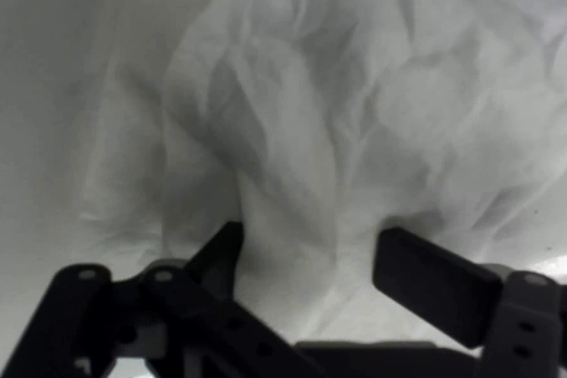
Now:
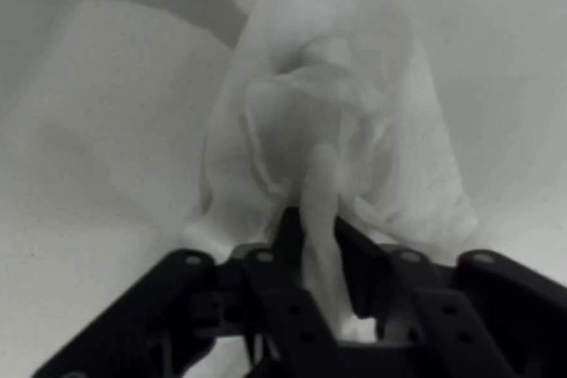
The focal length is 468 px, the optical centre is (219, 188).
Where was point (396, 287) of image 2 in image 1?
on the gripper
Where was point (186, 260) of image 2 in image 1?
on the gripper
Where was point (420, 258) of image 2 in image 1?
on the gripper
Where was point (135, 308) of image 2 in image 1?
on the gripper
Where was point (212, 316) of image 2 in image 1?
on the gripper
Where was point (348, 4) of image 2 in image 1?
out of view
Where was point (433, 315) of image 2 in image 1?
on the gripper
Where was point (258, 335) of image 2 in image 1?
on the gripper
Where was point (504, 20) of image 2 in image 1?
out of view
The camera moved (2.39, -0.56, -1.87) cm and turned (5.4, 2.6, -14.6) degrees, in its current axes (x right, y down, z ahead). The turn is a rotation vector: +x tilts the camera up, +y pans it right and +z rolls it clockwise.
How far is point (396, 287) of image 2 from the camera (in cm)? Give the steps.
Match in image 1: it moves with the camera, so can't triangulate
Depth by eye ~ 11.9 cm
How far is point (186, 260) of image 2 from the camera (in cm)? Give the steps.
Match in image 1: it moves with the camera, so can't triangulate
Depth by eye ~ 12.7 cm
